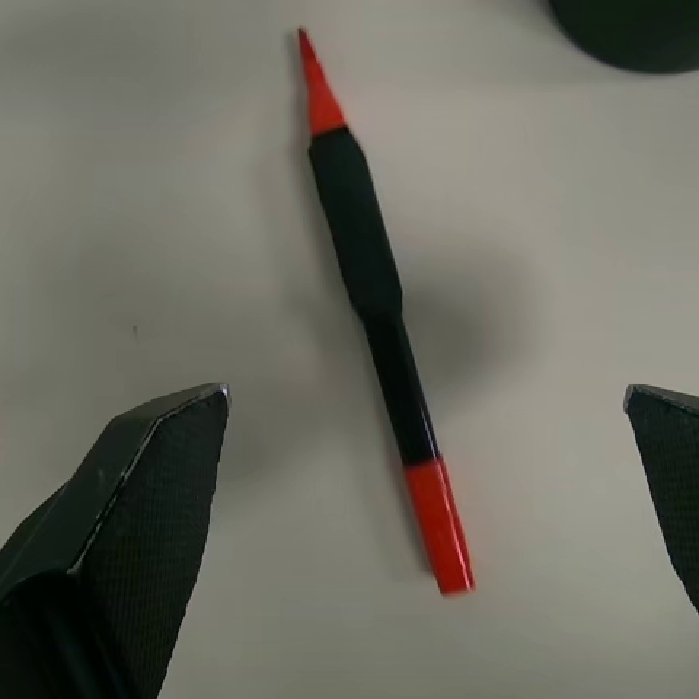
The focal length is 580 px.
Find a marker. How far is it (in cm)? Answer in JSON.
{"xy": [338, 163], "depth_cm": 13.8}
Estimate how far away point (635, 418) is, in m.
0.100
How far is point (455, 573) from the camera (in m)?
0.140
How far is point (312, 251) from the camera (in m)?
0.150
